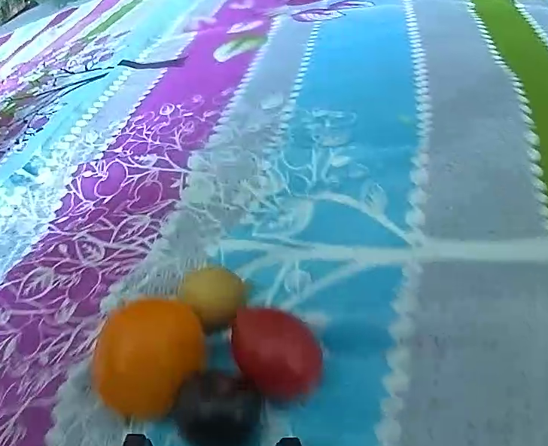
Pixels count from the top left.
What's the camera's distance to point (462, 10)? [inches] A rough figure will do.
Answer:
About 14 in from the camera.
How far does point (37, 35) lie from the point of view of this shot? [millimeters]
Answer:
Depth: 688 mm.
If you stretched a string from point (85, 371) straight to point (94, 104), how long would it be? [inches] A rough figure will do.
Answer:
10 in or so.
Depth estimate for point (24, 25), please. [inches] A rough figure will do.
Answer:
I'd say 33 in.
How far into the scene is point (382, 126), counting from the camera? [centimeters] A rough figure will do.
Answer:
Roughly 23 cm from the viewpoint.
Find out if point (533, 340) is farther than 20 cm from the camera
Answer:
No
